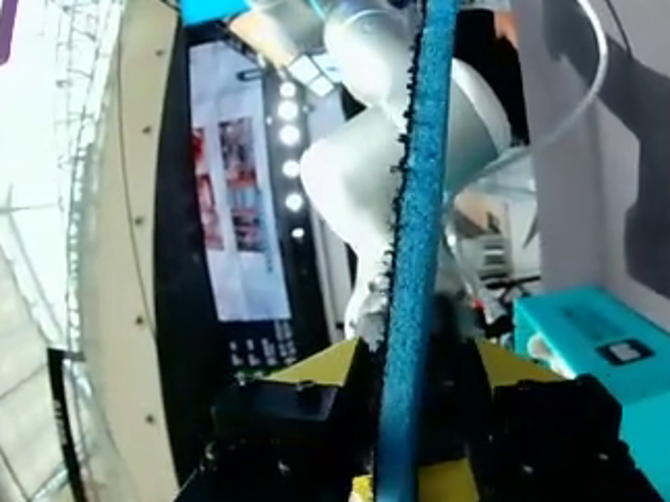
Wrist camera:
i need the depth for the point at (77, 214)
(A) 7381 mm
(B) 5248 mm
B
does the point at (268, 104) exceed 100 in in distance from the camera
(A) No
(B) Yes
B
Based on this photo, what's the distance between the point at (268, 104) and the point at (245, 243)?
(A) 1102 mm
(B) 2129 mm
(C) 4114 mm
B
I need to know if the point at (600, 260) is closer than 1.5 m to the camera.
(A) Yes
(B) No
A
